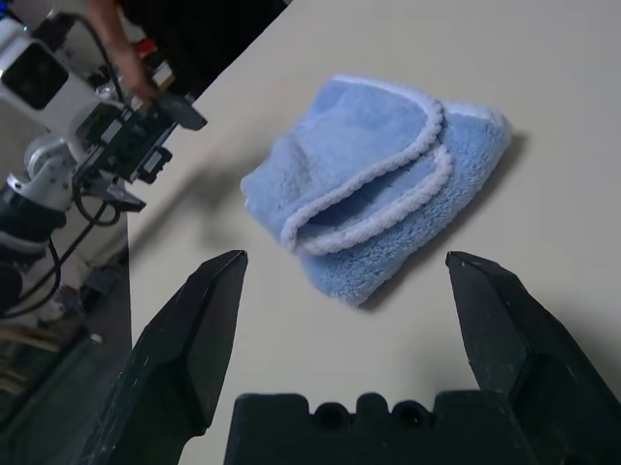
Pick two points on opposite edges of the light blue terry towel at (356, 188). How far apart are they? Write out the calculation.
Physical span ≈ 12.1 cm
Edge pixels: (300, 256), (434, 98)
Span in pixels = √((434 - 300)² + (256 - 98)²) = 207 px
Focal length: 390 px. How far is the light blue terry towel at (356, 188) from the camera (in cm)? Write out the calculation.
Depth = focal length · physical span / span in pixels = 390 · 12.1 / 207 = 22.8 cm
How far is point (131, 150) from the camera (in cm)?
32.2
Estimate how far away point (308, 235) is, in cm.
21.5
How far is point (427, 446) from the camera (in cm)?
5.7
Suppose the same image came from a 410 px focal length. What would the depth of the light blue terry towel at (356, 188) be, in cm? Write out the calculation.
Depth = focal length · physical span / span in pixels = 410 · 12.1 / 207 = 24.0 cm
